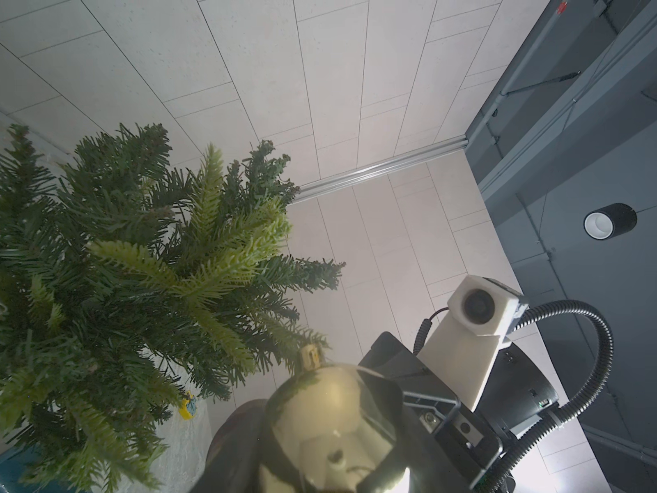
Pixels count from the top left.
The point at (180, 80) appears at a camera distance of forty-seven centimetres.
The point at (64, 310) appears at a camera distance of twenty centimetres.
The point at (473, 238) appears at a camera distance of eighty-eight centimetres.
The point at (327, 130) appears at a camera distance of seventy-one centimetres.
